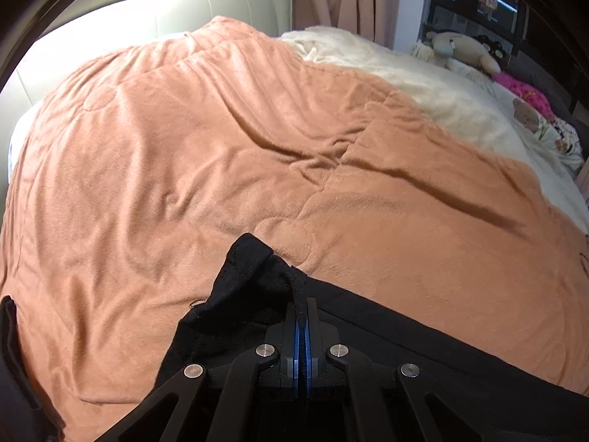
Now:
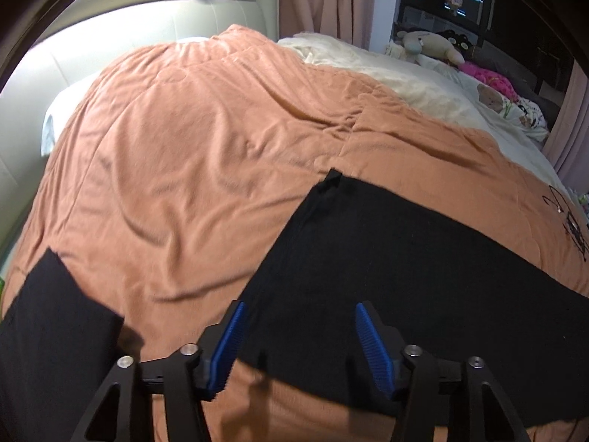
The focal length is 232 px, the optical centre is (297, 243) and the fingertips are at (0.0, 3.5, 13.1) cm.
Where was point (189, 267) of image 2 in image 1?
[90, 368]
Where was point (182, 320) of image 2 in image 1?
[88, 419]
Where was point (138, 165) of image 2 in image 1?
[53, 228]
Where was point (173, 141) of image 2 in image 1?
[83, 198]
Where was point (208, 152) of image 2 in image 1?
[119, 211]
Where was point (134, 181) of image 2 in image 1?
[50, 249]
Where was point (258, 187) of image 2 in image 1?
[170, 269]
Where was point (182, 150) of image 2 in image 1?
[92, 210]
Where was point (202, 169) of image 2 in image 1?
[112, 237]
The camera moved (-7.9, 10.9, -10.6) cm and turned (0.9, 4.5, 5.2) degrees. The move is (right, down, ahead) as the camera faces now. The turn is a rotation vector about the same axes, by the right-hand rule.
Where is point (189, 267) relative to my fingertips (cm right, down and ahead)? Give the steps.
Match in image 1: (90, 368)
Lens distortion: too large to triangulate
Depth by eye ≈ 20.6 cm
Right of the camera ≈ -10.5 cm
Down from the camera ≈ 2.4 cm
Offset = (right, down, depth) - fingertips = (-10.5, 2.4, 20.6) - (0.0, 3.5, 13.1) = (-10.5, -1.1, 7.5) cm
Is that point where the fingertips would close? no
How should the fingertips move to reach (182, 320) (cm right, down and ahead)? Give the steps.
Match in image 1: (88, 419)
Lens distortion: too large to triangulate
Depth by eye ≈ 17.5 cm
Right of the camera ≈ -10.0 cm
Down from the camera ≈ 6.7 cm
Offset = (right, down, depth) - fingertips = (-10.0, 6.7, 17.5) - (0.0, 3.5, 13.1) = (-10.0, 3.2, 4.4) cm
Is that point where the fingertips would close? no
